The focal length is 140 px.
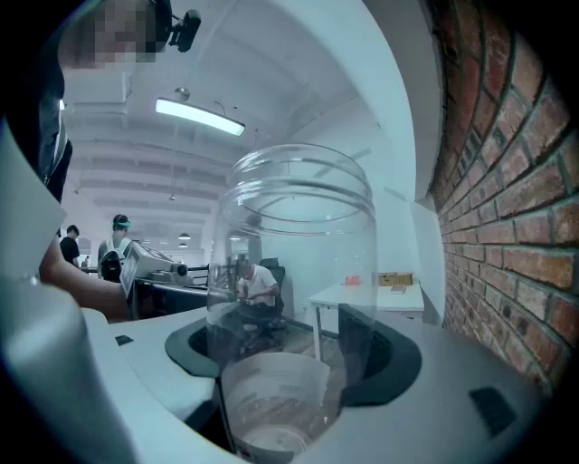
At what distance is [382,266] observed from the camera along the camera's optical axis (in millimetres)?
1135

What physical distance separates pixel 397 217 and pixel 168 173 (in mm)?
4472

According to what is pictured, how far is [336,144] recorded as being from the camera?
4.762ft

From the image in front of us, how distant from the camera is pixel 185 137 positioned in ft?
6.05

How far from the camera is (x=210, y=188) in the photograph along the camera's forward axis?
3884 mm

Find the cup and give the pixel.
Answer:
(294, 273)

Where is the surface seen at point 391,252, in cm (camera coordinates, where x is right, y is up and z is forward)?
(92.8, -17.1, 108.1)

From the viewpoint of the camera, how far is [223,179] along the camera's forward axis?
142.74 inches

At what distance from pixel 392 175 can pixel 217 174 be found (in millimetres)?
3865

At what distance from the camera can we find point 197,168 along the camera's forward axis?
2.82 meters

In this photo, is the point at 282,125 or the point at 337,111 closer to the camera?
the point at 337,111

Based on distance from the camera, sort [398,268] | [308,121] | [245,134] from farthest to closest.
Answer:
1. [245,134]
2. [308,121]
3. [398,268]

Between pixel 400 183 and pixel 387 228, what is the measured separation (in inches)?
16.73

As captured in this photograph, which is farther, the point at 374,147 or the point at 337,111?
the point at 337,111

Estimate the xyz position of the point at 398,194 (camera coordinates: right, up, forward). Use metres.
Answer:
(0.968, 0.350, 1.008)

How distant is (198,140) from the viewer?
2.01 metres

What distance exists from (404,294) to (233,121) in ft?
7.84

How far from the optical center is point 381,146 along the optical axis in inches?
41.78
